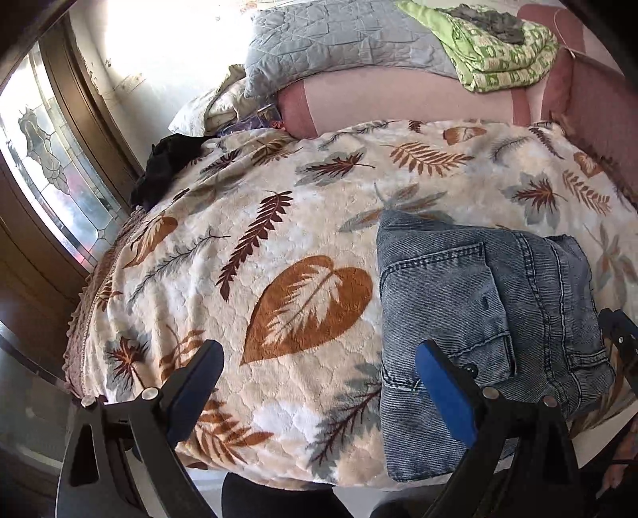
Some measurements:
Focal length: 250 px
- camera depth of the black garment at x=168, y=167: 62 cm.
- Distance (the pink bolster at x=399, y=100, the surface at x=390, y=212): 51 cm.
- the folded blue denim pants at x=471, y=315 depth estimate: 16 cm.
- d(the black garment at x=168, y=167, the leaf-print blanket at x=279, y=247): 60 cm.
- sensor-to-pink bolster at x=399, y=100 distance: 52 cm.
